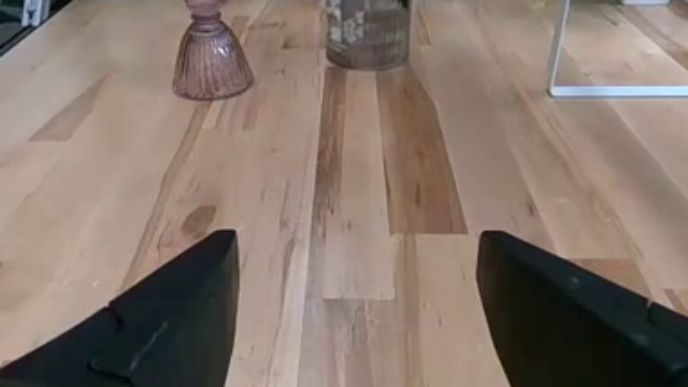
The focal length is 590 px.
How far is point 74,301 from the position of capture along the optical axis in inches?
11.41

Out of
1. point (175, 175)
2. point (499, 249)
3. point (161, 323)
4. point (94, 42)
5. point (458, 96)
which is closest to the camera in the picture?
point (161, 323)

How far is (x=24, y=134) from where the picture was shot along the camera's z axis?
0.422m

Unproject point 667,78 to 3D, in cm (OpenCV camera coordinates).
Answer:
(27.1, -9.8, 49.6)

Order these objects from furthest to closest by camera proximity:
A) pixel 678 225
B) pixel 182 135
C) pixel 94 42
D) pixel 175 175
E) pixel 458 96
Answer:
pixel 94 42 → pixel 458 96 → pixel 182 135 → pixel 175 175 → pixel 678 225

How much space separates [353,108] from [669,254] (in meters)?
0.235

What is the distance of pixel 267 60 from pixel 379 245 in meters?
0.268

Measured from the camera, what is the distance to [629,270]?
0.313m

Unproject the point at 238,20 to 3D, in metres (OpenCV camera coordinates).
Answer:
(-0.116, -0.189, 0.620)

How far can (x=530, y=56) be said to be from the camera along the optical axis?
0.534 meters

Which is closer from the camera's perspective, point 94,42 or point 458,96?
point 458,96

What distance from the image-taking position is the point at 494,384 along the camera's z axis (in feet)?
0.849

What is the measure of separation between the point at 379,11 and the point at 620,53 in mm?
230

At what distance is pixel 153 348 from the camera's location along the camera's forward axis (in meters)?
0.063

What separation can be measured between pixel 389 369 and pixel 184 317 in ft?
0.677

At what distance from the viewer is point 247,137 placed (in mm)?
420

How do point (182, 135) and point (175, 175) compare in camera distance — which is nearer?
point (175, 175)

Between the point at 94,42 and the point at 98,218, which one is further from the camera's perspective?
the point at 94,42

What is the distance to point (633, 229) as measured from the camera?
1.113 ft

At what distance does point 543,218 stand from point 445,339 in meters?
0.112

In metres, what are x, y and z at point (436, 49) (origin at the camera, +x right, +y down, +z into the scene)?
(0.088, -0.138, 0.552)

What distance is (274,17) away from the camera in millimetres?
624

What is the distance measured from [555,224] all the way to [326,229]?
0.132 metres
